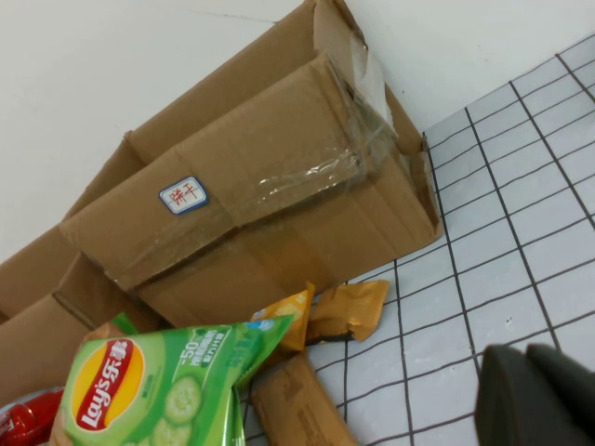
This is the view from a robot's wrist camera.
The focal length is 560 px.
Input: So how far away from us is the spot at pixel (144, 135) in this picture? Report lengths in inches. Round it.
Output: 24 in
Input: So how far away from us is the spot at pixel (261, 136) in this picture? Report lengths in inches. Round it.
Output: 15 in
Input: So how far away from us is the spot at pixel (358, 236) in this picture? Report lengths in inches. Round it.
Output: 18 in
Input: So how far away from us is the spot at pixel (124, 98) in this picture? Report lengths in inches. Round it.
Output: 23 in
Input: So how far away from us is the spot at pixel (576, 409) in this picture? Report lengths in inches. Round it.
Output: 4 in
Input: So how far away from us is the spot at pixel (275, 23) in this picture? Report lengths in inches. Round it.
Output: 22 in
